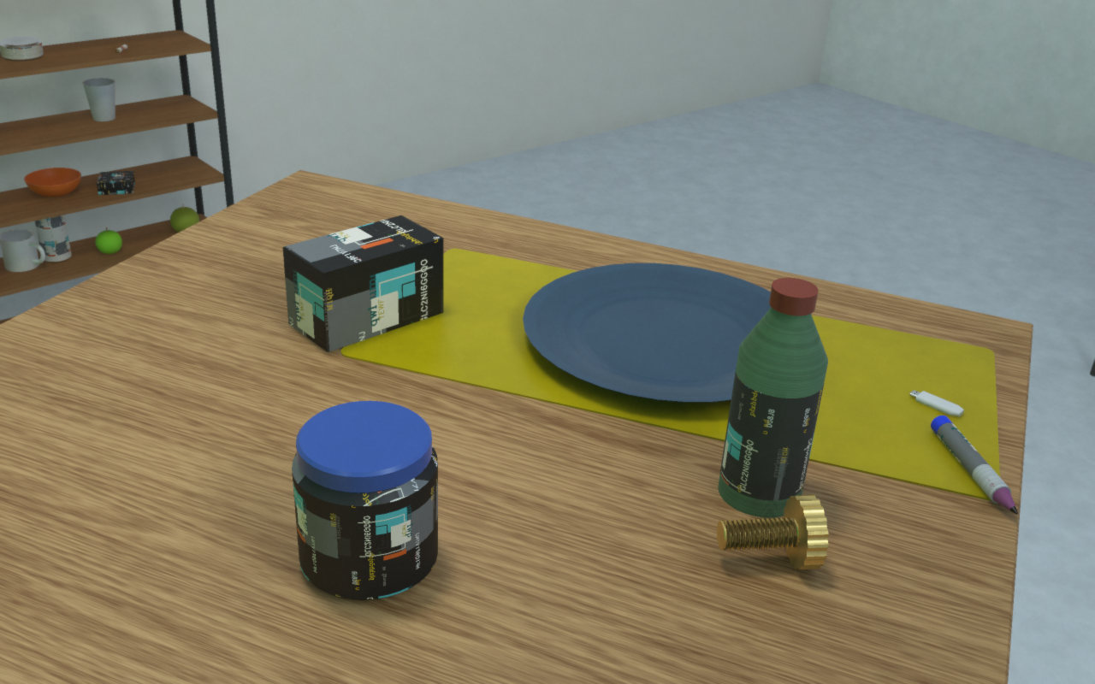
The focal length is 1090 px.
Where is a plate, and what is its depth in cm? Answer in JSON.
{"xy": [648, 328], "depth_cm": 98.7}
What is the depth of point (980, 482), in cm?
79.3
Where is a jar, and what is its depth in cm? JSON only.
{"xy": [366, 499], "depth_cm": 62.8}
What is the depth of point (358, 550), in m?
0.642
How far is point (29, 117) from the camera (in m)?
2.827
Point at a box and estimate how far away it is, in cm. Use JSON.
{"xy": [364, 281], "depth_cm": 92.5}
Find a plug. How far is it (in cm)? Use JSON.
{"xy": [938, 403], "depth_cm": 89.3}
